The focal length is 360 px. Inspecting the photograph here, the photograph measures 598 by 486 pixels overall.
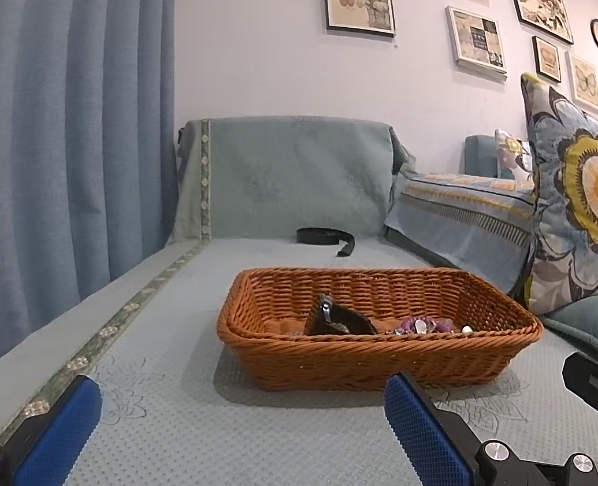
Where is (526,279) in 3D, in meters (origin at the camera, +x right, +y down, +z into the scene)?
(0.369, 0.048, 0.486)

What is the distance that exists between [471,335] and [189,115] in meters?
1.367

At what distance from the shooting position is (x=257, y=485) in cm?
17.4

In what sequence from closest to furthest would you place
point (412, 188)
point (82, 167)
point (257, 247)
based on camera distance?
point (82, 167) < point (257, 247) < point (412, 188)

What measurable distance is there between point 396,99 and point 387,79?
9.2cm

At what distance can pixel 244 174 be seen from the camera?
1223 mm

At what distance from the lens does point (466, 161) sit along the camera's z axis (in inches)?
56.80

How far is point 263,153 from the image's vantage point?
123.6cm

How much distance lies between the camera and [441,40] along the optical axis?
1.366 m

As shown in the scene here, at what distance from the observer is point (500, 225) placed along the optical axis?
62.4cm

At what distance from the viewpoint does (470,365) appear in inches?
10.54

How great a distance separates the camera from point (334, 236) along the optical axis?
3.700ft

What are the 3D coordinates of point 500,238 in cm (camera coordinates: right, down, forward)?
(39.3, -1.7, 61.3)

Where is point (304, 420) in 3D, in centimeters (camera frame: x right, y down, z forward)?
(0.8, 13.0, 23.9)

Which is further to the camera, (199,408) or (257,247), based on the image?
(257,247)

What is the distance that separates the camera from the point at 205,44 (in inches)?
51.20

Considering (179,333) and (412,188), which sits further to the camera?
(412,188)

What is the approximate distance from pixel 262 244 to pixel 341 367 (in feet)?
2.646

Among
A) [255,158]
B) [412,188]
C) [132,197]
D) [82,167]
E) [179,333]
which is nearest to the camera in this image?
[179,333]

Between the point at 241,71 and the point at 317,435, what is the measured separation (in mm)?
1412

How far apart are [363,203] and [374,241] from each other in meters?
0.172

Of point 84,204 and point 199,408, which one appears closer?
point 199,408

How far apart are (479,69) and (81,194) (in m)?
1.701
